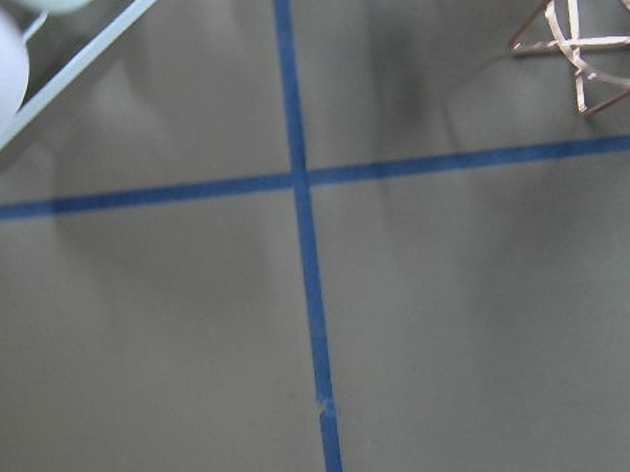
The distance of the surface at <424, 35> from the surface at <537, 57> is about 7.0cm.
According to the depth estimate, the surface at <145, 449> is 35.9cm from the camera.
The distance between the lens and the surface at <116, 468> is 35.7cm.
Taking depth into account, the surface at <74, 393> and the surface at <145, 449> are 5.3cm apart.
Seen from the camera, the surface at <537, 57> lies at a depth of 39.2cm.
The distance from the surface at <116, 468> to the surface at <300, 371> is 12.1cm.
